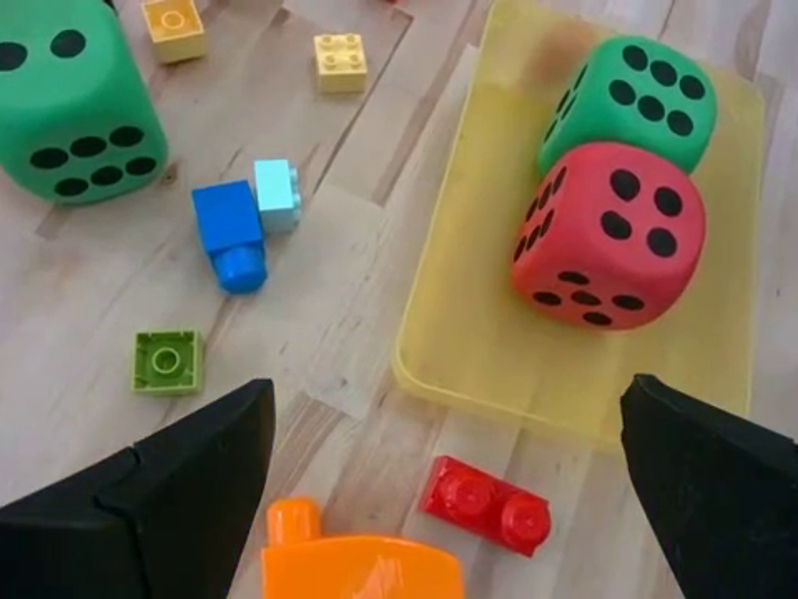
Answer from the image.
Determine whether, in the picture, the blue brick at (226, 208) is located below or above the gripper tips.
The blue brick at (226, 208) appears above the gripper tips in the picture.

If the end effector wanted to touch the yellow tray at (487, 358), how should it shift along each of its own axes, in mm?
The TCP reaches the yellow tray at (487, 358) after a tool-frame translation of 46 mm to the right, 89 mm down and 204 mm forward.

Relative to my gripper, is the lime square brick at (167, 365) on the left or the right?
From what I can see, left.

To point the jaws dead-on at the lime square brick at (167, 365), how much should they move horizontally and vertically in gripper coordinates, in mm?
The sideways and vertical offset from the gripper's axis to the lime square brick at (167, 365) is 131 mm to the left and 72 mm down.

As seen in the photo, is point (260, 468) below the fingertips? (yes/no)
Yes.

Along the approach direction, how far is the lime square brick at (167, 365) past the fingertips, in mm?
Around 159 mm to go.

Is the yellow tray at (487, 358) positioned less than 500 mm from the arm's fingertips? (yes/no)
Yes

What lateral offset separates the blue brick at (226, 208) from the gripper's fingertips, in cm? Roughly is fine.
For the blue brick at (226, 208): 10 cm to the left.

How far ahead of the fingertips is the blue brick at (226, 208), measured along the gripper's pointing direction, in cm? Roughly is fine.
The blue brick at (226, 208): 20 cm.

